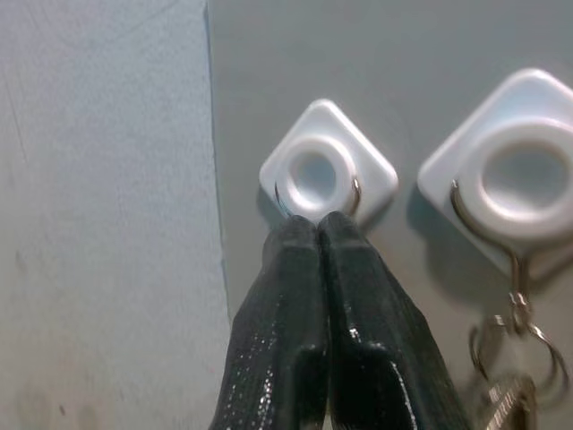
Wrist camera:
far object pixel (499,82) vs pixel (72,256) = pixel (72,256)
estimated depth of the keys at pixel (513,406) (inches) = 3.3
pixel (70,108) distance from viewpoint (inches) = 8.0
